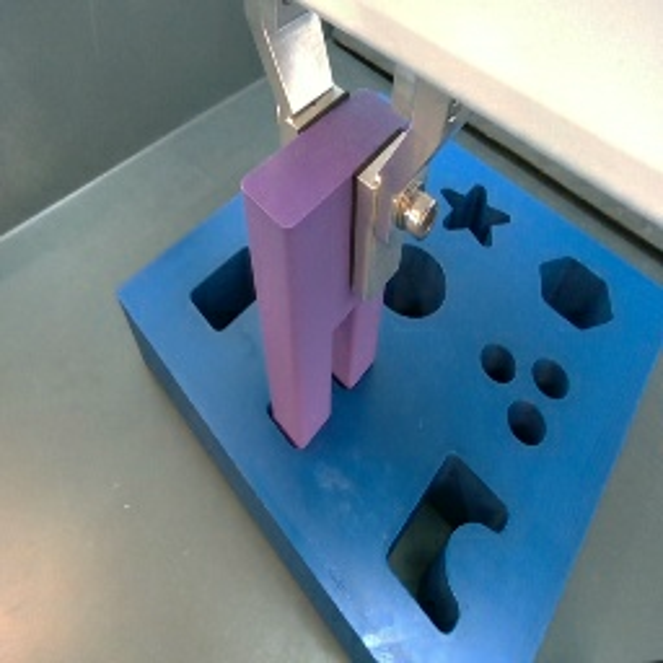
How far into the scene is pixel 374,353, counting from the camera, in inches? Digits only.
7.9

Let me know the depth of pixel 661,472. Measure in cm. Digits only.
23.2

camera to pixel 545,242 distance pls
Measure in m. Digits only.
0.248

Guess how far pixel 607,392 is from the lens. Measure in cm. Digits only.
20.1

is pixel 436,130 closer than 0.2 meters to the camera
Yes.

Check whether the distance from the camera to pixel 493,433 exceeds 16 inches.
No.

